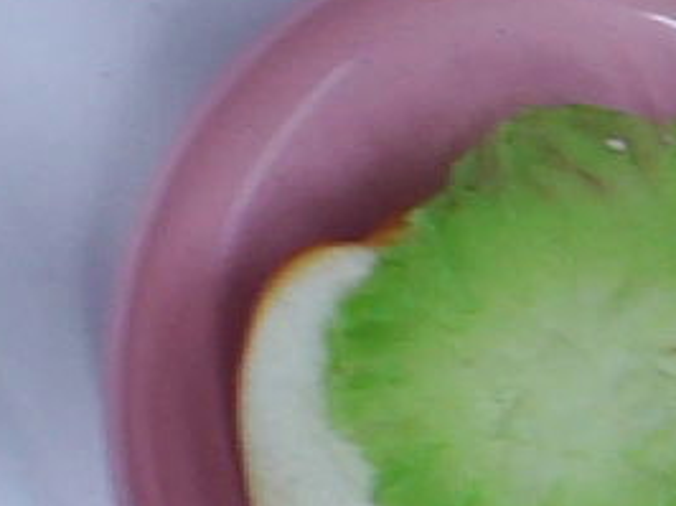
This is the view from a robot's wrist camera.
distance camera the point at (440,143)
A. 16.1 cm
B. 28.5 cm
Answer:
B
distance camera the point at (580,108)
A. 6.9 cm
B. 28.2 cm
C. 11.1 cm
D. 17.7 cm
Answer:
B
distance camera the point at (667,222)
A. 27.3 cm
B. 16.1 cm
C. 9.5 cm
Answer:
A
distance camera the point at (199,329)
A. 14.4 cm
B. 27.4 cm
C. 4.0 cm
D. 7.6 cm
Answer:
B
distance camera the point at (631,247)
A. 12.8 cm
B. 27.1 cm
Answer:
B
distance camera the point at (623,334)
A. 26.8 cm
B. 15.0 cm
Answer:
A
